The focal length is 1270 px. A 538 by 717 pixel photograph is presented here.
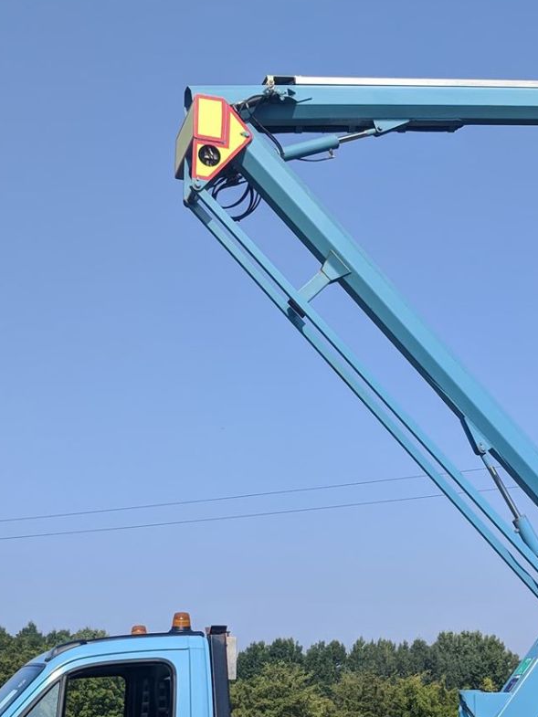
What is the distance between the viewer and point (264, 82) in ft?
32.3

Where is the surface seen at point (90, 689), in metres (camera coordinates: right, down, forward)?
(-1.06, 1.97, 7.57)

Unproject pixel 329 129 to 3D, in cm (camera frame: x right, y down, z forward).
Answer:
(49, -180, 1021)

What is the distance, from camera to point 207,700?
25.2 feet

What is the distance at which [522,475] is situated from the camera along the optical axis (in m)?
9.31

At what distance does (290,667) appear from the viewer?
26.8m

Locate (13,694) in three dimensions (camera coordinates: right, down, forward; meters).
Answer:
(-1.52, 2.02, 7.64)

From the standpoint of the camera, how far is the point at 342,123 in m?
10.1

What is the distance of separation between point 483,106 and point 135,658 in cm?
508

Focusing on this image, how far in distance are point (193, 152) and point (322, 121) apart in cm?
117

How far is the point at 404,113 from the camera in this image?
10007 mm

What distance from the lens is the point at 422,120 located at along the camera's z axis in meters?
10.1

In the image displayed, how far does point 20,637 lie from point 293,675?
1624 cm

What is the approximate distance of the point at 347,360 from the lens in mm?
9188

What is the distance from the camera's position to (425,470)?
356 inches
